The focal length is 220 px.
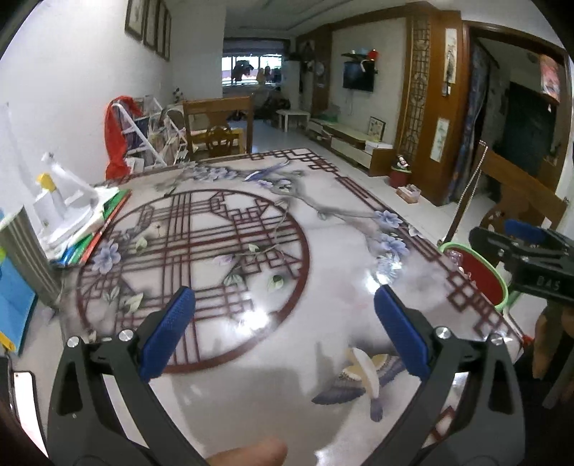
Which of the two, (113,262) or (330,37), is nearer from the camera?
(113,262)

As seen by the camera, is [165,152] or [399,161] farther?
[399,161]

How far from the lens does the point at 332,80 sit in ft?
10.970

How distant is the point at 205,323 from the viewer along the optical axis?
0.237m

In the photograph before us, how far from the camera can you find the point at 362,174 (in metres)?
2.624

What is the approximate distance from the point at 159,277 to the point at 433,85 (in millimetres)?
2688

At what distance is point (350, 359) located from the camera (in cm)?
20.4

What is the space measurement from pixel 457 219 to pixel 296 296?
0.725m

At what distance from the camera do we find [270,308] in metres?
0.261

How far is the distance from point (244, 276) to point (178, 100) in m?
3.633

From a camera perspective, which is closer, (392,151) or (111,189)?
(111,189)

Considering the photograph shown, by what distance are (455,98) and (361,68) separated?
156.3 centimetres

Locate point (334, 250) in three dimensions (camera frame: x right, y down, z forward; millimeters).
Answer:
(79, 41, 354)

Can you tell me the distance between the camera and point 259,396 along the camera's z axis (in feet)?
0.557

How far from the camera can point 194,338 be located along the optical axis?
21.9cm

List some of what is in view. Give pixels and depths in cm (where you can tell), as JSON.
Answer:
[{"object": "bin", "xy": [476, 274]}, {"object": "patterned bench", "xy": [323, 322], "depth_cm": 24.6}]

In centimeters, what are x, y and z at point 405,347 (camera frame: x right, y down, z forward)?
(4.9, 5.1, 7.1)

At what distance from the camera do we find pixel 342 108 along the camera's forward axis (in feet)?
10.879
